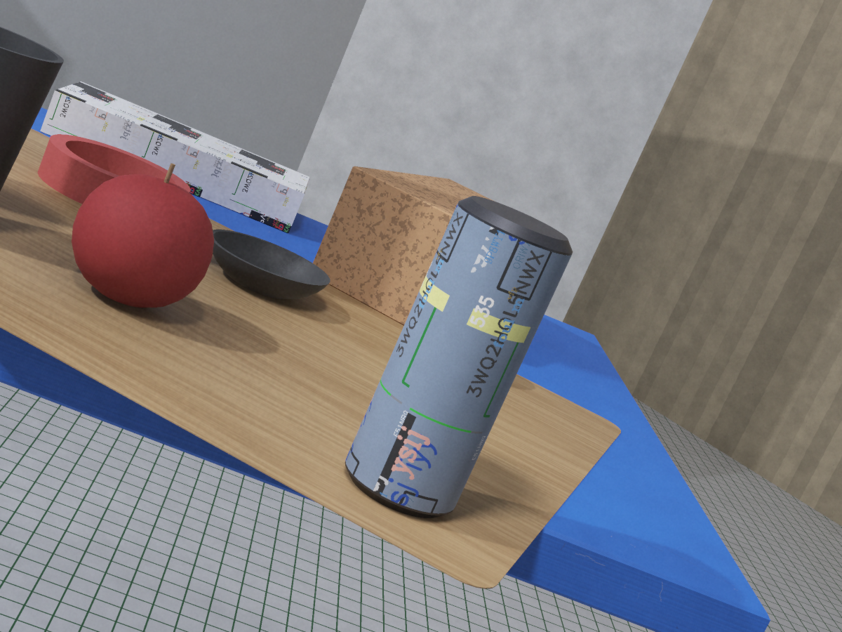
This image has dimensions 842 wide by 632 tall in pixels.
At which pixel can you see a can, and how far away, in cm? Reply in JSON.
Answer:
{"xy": [457, 357], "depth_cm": 53.6}

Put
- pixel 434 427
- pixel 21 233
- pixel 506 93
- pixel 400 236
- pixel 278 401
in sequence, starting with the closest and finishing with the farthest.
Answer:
pixel 434 427 → pixel 278 401 → pixel 21 233 → pixel 400 236 → pixel 506 93

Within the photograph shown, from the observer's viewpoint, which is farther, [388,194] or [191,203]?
[388,194]

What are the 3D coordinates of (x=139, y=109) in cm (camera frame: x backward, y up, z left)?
(-103.1, 16.4, 22.4)

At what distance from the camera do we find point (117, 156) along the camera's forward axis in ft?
2.950

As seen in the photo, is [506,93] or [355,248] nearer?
[355,248]

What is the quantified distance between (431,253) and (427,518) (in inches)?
12.77

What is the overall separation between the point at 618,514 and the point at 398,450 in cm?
18.2

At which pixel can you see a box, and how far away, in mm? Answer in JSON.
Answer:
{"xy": [185, 148], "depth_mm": 977}

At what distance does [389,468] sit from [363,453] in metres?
0.015

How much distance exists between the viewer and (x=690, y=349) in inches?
172.54

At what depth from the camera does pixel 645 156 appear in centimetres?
455.9

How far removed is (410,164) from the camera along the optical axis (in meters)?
2.657

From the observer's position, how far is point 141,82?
3794 millimetres

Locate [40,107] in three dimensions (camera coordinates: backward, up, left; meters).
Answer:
(-0.667, 0.107, 0.196)

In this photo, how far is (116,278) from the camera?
2.095 ft

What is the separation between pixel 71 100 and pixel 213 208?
13.2 centimetres

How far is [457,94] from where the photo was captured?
103.32 inches

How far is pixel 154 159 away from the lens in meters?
0.978
